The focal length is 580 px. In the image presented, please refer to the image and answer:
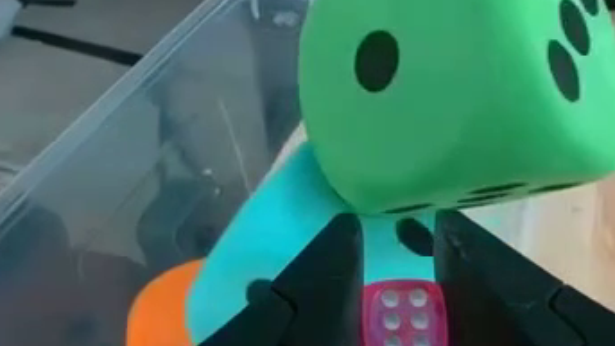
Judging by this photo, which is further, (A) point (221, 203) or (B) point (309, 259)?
(A) point (221, 203)

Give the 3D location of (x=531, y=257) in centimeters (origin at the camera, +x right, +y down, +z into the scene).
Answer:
(14.5, 5.4, 37.1)

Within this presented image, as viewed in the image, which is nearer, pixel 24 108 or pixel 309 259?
pixel 309 259

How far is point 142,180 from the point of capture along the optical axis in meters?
0.293

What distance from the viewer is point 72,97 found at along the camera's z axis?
5.949 feet

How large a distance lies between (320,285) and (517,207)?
35.5cm

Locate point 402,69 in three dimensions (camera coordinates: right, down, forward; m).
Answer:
(0.026, -0.028, 0.154)

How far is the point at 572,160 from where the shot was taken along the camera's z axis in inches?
5.71

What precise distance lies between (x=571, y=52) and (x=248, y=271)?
11.4 cm

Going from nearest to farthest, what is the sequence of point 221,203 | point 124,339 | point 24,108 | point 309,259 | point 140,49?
point 309,259 → point 124,339 → point 221,203 → point 24,108 → point 140,49

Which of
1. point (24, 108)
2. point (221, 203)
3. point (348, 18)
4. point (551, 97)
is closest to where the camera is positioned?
point (551, 97)

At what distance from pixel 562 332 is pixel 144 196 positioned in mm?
259

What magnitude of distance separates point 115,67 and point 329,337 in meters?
1.980

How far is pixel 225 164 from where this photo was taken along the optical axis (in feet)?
1.191

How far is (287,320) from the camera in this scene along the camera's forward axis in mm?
67

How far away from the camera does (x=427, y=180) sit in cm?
15.3

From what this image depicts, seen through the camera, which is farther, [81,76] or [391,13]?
[81,76]

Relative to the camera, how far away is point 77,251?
264 mm

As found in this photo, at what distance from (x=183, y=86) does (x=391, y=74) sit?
0.175 metres

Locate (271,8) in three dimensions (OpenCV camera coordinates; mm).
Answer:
(-20, -97, 343)

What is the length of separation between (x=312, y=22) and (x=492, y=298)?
0.418ft

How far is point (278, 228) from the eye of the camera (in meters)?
0.181

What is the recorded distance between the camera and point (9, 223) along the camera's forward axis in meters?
0.228
